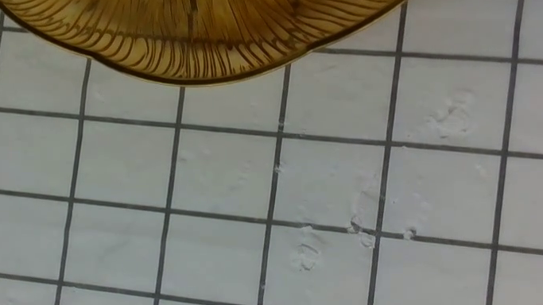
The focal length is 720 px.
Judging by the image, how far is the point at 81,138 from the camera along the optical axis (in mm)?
342

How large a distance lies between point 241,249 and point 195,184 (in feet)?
0.121

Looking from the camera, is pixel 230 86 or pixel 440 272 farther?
pixel 230 86

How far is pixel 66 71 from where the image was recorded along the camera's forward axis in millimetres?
348

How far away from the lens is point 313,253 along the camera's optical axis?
1.050 ft

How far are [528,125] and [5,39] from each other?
0.247m

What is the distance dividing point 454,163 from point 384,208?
0.035 meters

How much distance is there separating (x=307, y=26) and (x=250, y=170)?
0.223 feet

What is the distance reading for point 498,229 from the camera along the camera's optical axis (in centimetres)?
31.2

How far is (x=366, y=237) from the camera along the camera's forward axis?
1.045 feet

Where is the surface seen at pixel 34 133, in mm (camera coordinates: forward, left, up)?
(345, 115, 10)

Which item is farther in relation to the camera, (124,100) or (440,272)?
(124,100)

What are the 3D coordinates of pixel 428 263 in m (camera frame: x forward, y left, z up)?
(0.314, -0.067, -0.048)

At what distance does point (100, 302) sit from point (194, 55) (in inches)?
4.81

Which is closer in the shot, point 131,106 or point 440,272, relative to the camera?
point 440,272

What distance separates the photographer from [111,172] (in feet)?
1.108

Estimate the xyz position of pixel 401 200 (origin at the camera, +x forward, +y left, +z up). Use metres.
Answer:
(0.319, -0.057, -0.021)

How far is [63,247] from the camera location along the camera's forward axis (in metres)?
0.335

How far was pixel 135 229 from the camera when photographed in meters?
0.332

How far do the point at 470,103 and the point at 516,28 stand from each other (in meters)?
0.037

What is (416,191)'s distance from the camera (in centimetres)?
31.9
